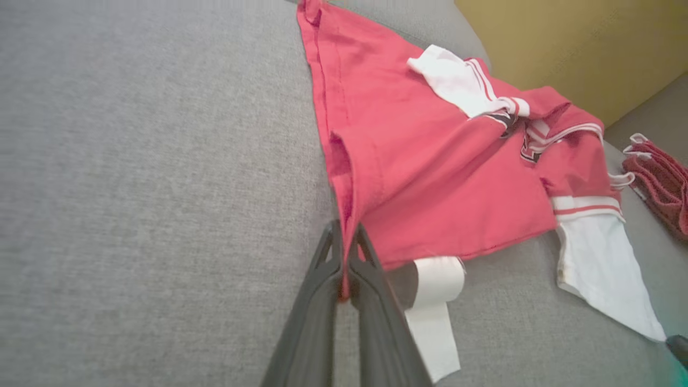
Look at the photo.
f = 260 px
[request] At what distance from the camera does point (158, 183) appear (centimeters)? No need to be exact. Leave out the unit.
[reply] 12
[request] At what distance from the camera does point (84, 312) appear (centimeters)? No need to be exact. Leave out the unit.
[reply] 9
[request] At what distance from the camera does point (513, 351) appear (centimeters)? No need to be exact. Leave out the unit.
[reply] 14
